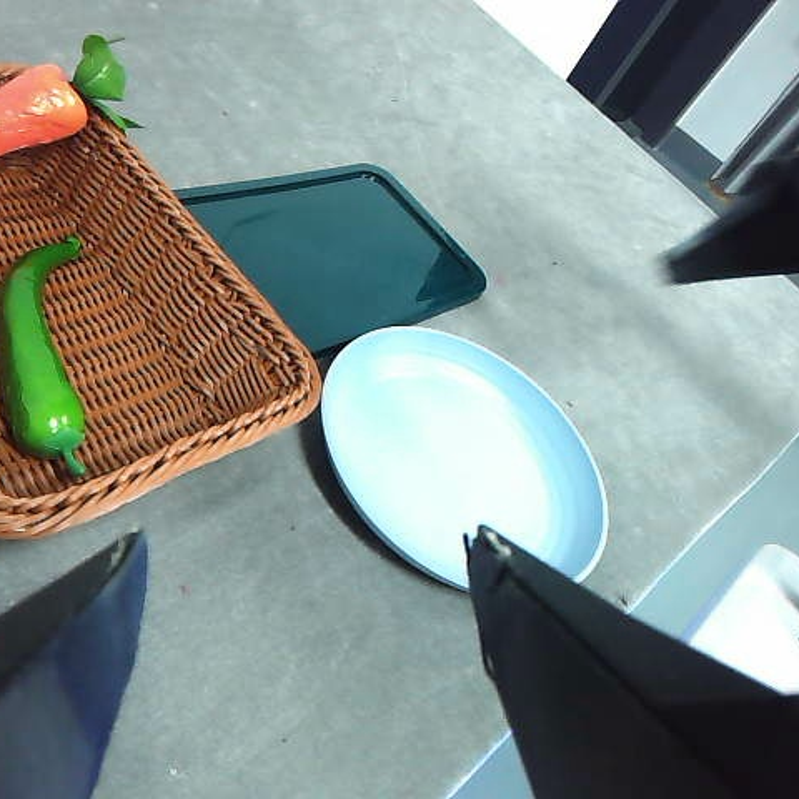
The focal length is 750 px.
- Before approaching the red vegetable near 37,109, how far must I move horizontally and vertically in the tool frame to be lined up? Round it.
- To center the red vegetable near 37,109 on the tool axis, the gripper moves 16cm to the left and 8cm up.
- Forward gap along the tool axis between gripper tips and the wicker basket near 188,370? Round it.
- Still 29cm.
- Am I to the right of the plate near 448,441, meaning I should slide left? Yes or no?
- No
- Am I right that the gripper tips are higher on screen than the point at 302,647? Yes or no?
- Yes.
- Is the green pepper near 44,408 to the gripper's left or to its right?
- Left, no doubt.
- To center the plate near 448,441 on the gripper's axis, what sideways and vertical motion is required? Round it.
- In the gripper's own frame, pointing the fingers straight at the plate near 448,441 calls for a shift of 9cm to the right and 13cm down.
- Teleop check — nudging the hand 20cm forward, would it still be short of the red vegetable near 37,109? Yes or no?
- Yes
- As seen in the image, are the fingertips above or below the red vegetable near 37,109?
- The fingertips appear below the red vegetable near 37,109 in the image.
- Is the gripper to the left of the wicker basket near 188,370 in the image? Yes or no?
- No
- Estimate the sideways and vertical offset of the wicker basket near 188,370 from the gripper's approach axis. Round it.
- Move the gripper 7cm to the left and 6cm down.
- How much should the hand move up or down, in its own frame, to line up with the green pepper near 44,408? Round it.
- For the arm to point straight at the green pepper near 44,408, its up/down shift in the gripper's own frame is 5cm down.
